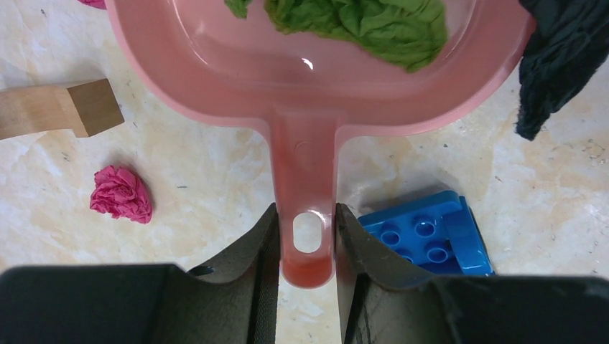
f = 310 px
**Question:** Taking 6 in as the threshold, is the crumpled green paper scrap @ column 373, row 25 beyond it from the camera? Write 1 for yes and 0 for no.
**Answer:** 0

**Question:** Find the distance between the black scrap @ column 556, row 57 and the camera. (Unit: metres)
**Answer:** Its depth is about 0.080 m.

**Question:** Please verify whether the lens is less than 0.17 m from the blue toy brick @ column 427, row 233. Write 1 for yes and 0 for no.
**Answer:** 1

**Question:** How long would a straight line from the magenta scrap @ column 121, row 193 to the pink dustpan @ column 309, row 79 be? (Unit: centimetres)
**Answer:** About 13.1 cm, straight-line.

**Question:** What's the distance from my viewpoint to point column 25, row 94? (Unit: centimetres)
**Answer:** The depth is 16.9 cm.

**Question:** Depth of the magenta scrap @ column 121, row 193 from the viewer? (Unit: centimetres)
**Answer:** It's roughly 18.0 cm from the lens.

